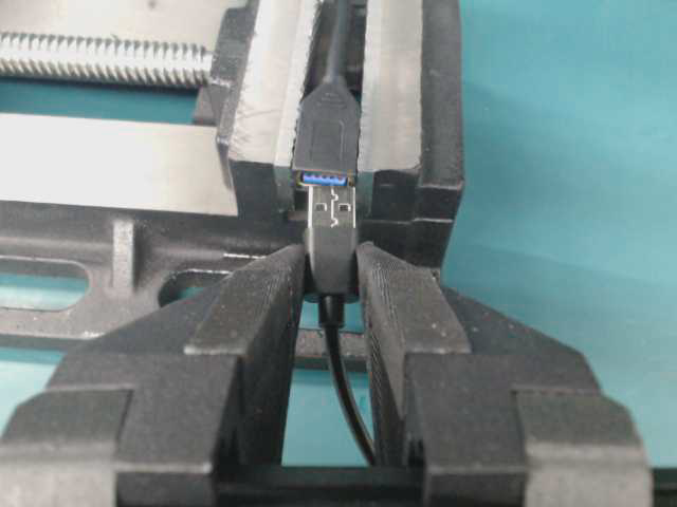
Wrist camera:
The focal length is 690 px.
The spot at pixel x=107, y=388 and the fixed female connector at x=326, y=131 sit about 14.1 cm from each other.
The straight-line distance between the spot at pixel x=90, y=216 and the spot at pixel x=672, y=386 is 19.8 cm.
Given the spot at pixel x=107, y=388 and the fixed female connector at x=326, y=131, the farther one from the lens is the fixed female connector at x=326, y=131.
The vector from the spot at pixel x=452, y=36 to the spot at pixel x=47, y=90 has a length of 16.8 cm.
Taking depth into account, the spot at pixel x=397, y=297 and the spot at pixel x=263, y=481 are 3.9 cm apart.
The camera's distance to the spot at pixel x=397, y=297 is greater than its distance to the spot at pixel x=263, y=481 by 3.3 cm.
The distance between the camera and the spot at pixel x=90, y=216 comes out to 22.2 cm.
Between the spot at pixel x=47, y=90 and the spot at pixel x=452, y=36, the one that comes first in depth is the spot at pixel x=452, y=36.
